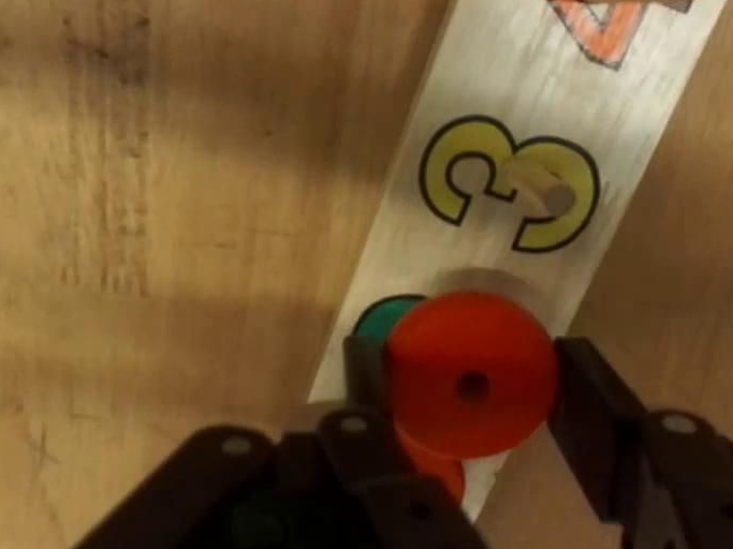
the wooden rack at (528, 83) depth value	7.1 inches
closer: the orange disc at (485, 335) or the spot at pixel (125, 197)	the orange disc at (485, 335)
the spot at pixel (165, 117) distance from lens	7.2 inches
closest between the spot at pixel (136, 44) and the spot at pixel (308, 456)	the spot at pixel (308, 456)
lens-to-spot at pixel (202, 152) distance	7.3 inches
the spot at pixel (86, 439) distance from lens	8.2 inches
depth of the spot at pixel (389, 11)	7.0 inches
direct distance the orange disc at (485, 335)–the wooden rack at (528, 83)	2.3 inches
